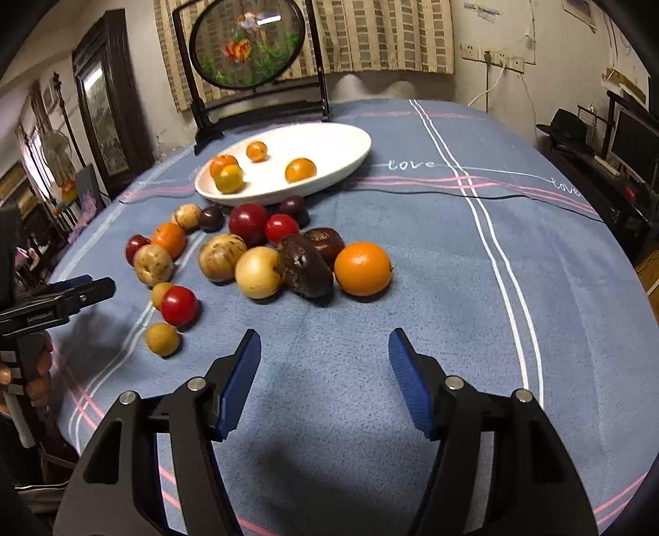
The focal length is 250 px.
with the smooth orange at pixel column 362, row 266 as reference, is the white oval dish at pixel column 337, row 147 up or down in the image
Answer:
Up.
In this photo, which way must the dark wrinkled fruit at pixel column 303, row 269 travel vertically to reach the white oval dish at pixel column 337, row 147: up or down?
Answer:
Up.
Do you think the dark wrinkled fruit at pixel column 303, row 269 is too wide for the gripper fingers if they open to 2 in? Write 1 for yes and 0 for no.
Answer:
0
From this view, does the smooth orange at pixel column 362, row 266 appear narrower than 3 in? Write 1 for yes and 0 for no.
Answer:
1
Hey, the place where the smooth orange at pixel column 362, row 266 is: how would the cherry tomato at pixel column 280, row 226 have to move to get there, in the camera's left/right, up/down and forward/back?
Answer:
Right: 2.5 in, down: 1.4 in, back: 2.2 in.
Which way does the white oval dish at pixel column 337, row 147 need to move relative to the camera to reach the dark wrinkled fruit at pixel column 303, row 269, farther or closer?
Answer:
Closer.
